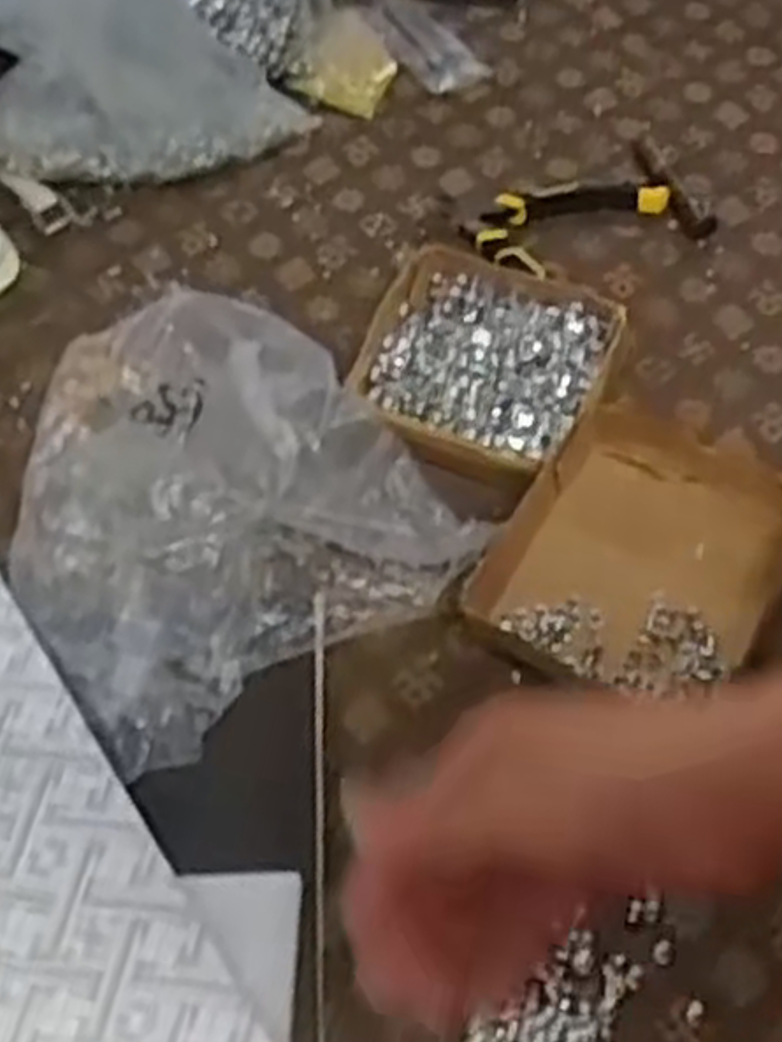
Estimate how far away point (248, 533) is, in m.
0.68
